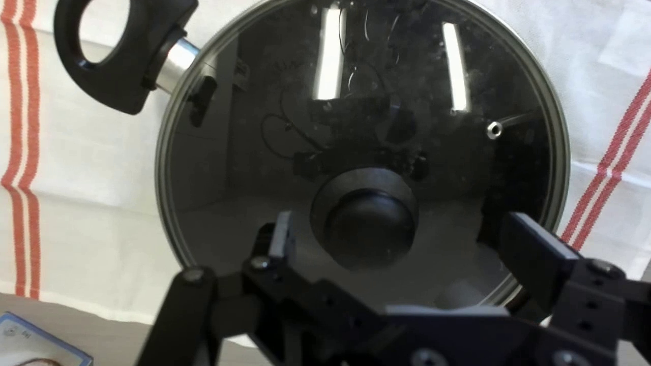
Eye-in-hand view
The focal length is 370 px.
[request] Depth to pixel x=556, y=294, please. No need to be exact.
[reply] 125 mm.
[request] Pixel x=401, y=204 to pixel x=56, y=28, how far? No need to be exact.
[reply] 206 mm.
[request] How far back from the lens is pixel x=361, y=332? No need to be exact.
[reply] 82 mm.
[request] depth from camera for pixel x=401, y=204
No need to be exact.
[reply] 183 mm.
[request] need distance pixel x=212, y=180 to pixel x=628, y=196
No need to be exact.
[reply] 372 mm.
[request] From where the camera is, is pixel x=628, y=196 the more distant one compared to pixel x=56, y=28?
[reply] Yep.
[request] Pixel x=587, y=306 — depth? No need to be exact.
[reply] 91 mm.
